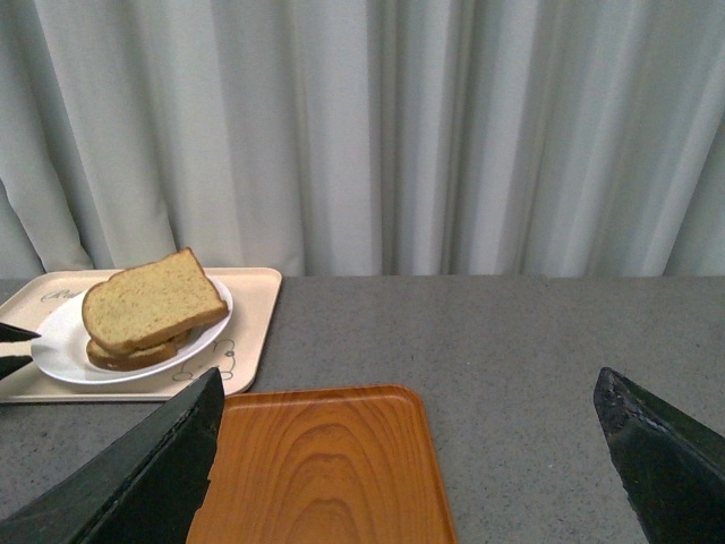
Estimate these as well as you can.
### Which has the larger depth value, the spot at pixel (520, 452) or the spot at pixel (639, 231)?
spot at pixel (639, 231)

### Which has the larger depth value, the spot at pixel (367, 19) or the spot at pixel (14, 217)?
spot at pixel (14, 217)

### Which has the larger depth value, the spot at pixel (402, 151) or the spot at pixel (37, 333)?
spot at pixel (402, 151)

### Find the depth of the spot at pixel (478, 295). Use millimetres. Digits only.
657

